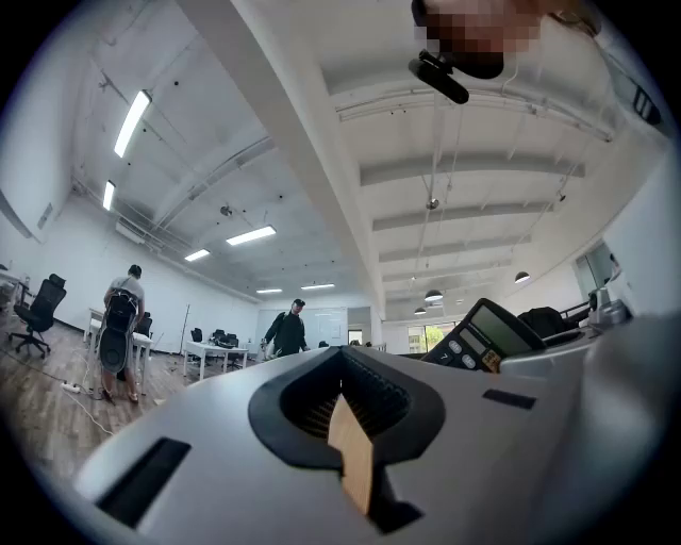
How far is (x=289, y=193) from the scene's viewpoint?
2.956 metres

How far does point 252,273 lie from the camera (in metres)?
6.499

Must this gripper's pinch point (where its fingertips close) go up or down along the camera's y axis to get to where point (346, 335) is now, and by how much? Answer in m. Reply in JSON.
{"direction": "down", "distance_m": 2.479}

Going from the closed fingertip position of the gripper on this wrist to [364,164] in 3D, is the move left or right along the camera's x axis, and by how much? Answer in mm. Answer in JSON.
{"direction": "right", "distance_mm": 404}

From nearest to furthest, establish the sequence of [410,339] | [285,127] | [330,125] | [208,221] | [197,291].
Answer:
[285,127], [330,125], [208,221], [197,291], [410,339]

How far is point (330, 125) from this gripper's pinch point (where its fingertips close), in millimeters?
1998

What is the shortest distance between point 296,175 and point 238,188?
8.504 feet

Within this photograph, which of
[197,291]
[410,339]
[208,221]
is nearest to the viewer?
[208,221]

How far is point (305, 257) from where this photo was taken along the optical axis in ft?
17.395

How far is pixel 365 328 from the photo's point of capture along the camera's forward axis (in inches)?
233.63

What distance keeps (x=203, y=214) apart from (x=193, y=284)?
3206 millimetres

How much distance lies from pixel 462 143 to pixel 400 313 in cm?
629.4

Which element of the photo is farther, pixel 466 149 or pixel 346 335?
pixel 346 335

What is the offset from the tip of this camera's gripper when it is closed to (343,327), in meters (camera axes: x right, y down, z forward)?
(0.093, 2.193, 5.892)

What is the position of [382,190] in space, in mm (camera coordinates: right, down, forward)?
(851, -1617, 2996)

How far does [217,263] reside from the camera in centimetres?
538.9

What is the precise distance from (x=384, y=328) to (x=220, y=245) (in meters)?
7.027

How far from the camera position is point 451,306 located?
20.299 ft

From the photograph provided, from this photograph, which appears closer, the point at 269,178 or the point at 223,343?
the point at 269,178

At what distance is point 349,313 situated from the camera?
6306mm

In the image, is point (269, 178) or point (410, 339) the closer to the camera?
point (269, 178)

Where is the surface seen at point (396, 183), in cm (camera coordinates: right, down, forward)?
(108.7, -167.8, 280.9)

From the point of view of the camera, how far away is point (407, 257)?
4.963 m

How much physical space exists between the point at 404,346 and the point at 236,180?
24.875 ft

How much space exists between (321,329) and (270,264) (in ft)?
10.591

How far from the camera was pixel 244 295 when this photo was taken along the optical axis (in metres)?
6.283

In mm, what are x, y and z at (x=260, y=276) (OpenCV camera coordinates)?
(-3644, 302, 6812)
